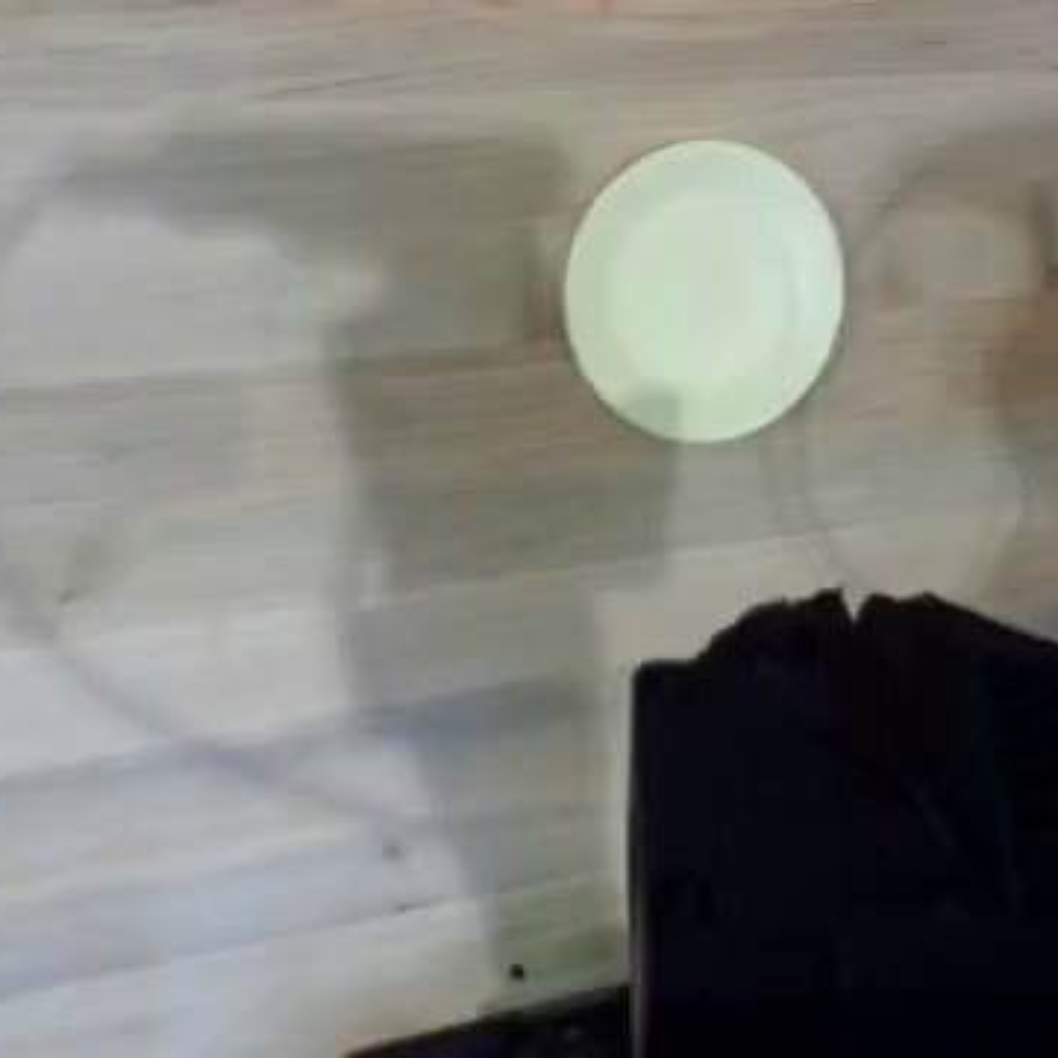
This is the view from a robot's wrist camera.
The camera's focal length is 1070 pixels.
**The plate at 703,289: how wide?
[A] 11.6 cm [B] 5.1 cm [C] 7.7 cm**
A

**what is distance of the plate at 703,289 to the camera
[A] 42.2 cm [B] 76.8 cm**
A

